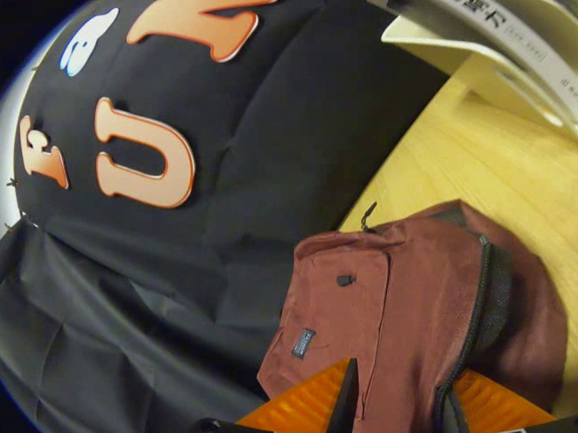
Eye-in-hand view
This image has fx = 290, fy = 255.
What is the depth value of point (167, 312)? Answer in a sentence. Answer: Relative to the camera, point (167, 312) sits at a depth of 80.5cm.
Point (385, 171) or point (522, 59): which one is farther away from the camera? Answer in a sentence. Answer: Given point (385, 171) and point (522, 59), the farther one from the lens is point (385, 171).
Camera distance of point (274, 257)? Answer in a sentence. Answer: The range from the camera to point (274, 257) is 81.7cm.
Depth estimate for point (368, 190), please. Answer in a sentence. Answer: The camera sees point (368, 190) at a depth of 64.1cm.
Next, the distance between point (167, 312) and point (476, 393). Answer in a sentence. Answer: The direct distance between point (167, 312) and point (476, 393) works out to 90.7cm.
